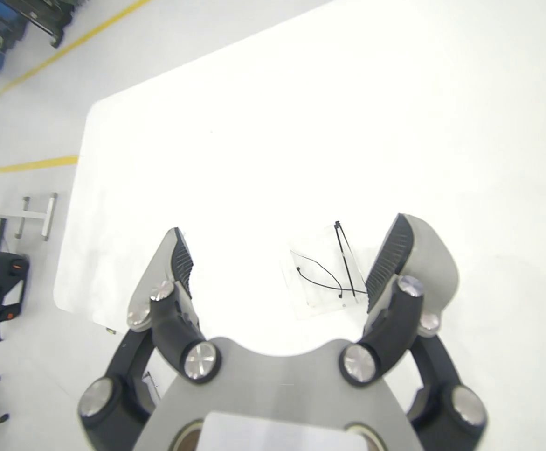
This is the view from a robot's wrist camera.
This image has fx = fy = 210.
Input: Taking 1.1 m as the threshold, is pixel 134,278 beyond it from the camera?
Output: no
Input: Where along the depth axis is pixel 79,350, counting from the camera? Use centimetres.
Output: 172.8 cm
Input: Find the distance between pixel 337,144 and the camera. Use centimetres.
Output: 29.1 cm
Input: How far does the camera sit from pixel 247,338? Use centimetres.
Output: 32.7 cm
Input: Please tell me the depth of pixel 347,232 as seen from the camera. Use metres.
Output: 0.274 m
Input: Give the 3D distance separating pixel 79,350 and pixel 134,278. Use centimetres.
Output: 193.4 cm
